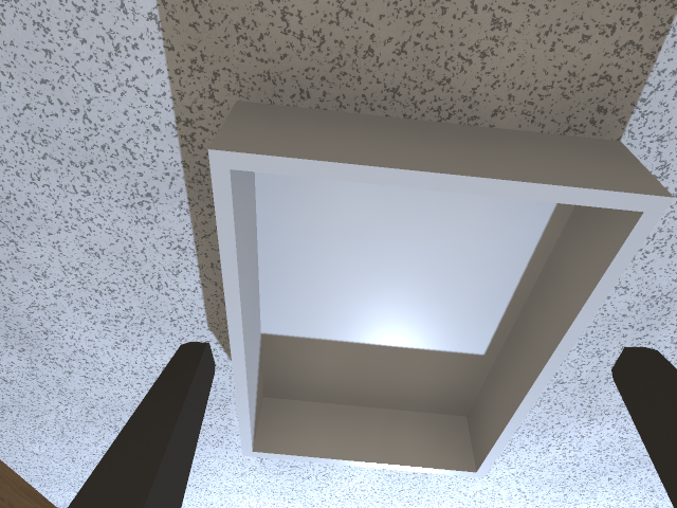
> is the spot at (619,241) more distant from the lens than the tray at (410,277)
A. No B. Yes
A
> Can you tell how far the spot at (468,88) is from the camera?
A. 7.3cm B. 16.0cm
B
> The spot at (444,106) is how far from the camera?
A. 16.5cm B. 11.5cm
A
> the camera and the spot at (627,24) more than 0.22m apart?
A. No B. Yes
A
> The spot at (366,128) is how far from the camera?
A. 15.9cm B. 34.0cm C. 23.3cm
A
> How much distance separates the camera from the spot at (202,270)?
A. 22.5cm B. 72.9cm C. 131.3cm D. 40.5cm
A
